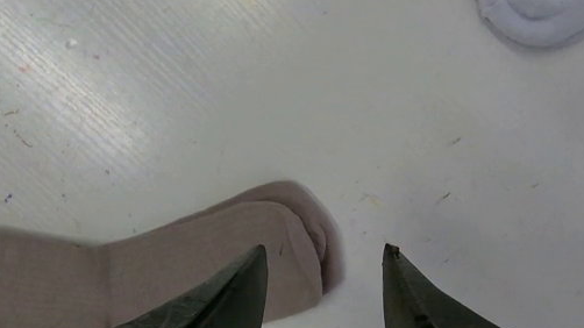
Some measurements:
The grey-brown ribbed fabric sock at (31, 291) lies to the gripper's left.
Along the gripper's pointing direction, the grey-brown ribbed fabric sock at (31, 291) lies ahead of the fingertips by 2.1 inches.
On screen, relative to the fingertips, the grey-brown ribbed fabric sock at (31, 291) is lower.
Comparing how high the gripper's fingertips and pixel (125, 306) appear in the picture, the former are higher.
